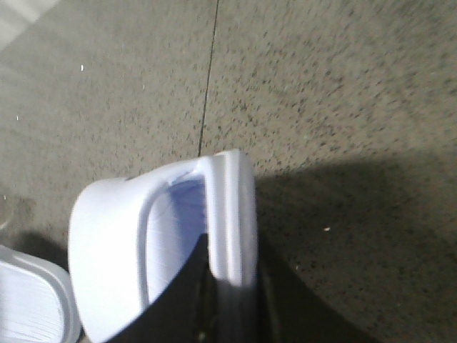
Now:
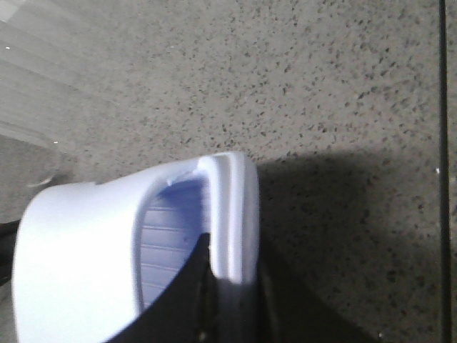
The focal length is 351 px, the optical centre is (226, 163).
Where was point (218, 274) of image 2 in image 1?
moved
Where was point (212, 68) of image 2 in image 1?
[105, 155]
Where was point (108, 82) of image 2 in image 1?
[43, 155]
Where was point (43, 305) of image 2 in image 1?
out of view
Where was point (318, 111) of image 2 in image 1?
hidden
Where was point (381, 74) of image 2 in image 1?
hidden
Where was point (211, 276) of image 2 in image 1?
on the gripper
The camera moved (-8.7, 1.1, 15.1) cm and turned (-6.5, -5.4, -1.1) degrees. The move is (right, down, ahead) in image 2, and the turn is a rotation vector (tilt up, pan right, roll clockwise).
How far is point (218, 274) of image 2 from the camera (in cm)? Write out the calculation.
Match in image 1: it moved, so can't triangulate
Depth ≈ 8.8 cm
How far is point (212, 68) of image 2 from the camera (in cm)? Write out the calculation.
Match in image 1: (105, 155)
Lens distortion: small
Corrected for the turn = (105, 155) rotated by (6.5, 5.4, 1.1) degrees = (141, 114)
Disparity in x = 141 - 212 = -71 px
Pixels from centre = 141 - 226 = -85 px
Depth = (focal length × move right - pixels from centre × move ahead) / disparity = (351 × (-8.7) - (-85) × 15.1) / (-71) = (-3053.7 - (-1283.5)) / (-71) = -1770.2 / (-71) = 24.9 cm
